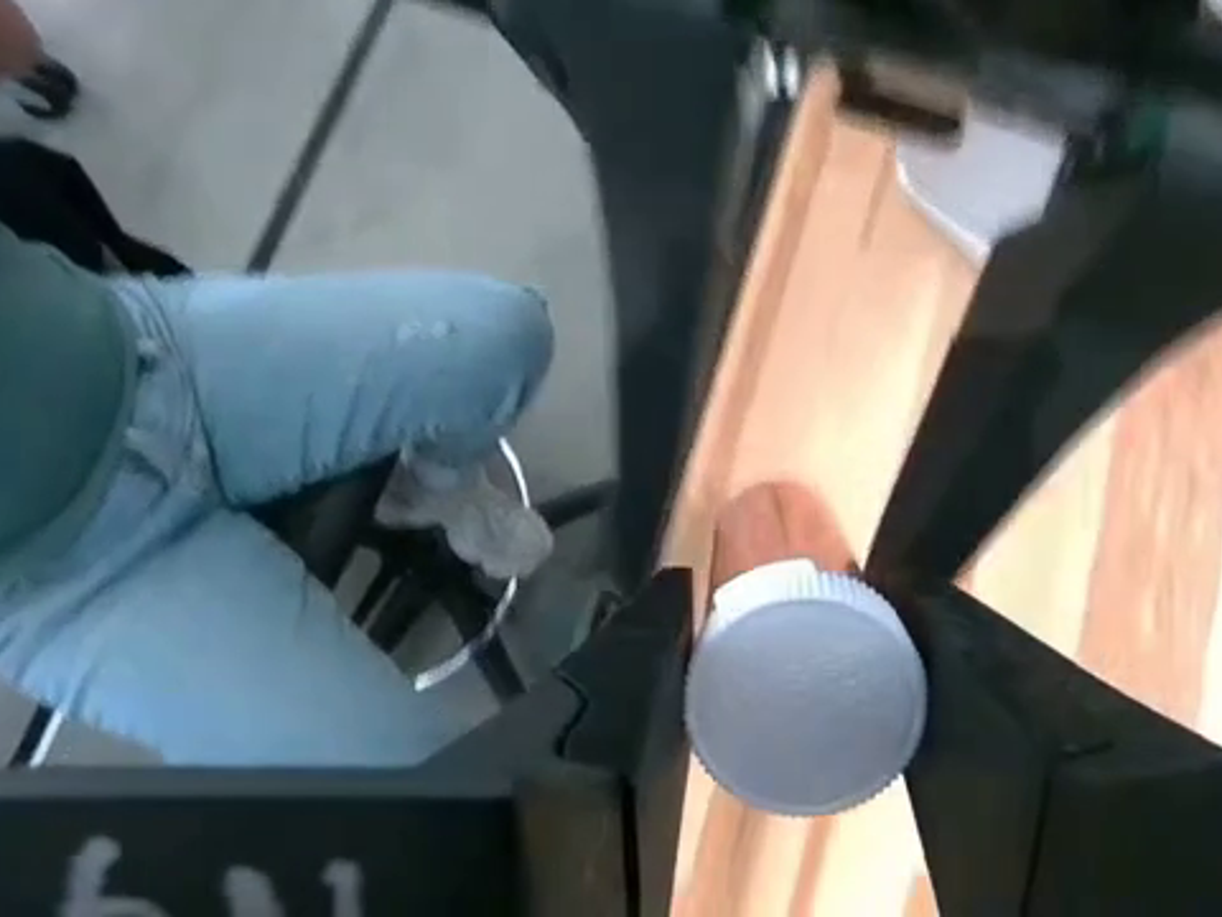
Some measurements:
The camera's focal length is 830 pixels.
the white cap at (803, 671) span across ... 2.5cm
